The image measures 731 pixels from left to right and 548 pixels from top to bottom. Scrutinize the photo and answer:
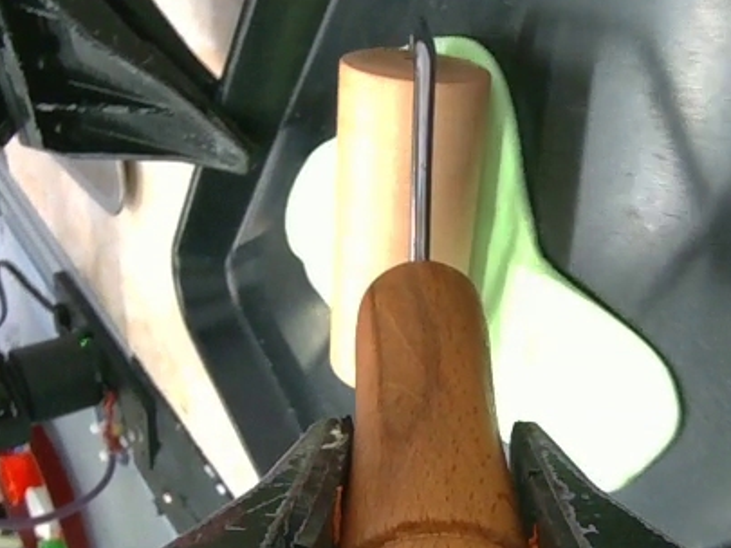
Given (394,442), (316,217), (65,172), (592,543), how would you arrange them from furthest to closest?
1. (65,172)
2. (316,217)
3. (394,442)
4. (592,543)

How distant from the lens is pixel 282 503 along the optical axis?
9.9cm

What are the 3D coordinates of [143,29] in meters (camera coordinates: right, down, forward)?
(-0.080, -0.089, 0.304)

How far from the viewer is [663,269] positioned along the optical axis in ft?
0.614

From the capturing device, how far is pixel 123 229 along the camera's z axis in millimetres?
548

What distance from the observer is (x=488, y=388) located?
137mm

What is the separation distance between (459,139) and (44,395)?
506mm

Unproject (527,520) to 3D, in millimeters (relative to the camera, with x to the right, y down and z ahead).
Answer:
(23, 36, 109)

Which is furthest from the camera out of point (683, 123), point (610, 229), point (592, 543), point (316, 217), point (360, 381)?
point (316, 217)

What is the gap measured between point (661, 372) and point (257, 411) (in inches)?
9.74

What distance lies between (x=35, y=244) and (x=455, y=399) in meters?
0.730

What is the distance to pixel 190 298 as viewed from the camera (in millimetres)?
416

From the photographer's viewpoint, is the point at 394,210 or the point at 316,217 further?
the point at 316,217

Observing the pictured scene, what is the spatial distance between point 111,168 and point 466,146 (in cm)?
35.8

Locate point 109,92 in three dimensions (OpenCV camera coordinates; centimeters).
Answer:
(-9.6, -6.8, 31.3)

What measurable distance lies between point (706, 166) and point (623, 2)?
0.044 metres

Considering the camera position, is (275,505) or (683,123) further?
(683,123)

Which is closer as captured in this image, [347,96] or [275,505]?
[275,505]

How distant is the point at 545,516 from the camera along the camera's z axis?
9.9 cm

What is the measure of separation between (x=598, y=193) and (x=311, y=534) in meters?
0.135

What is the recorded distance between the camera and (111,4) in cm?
29.5

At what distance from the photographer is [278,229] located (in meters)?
0.359

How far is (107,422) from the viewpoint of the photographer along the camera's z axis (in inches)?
26.76
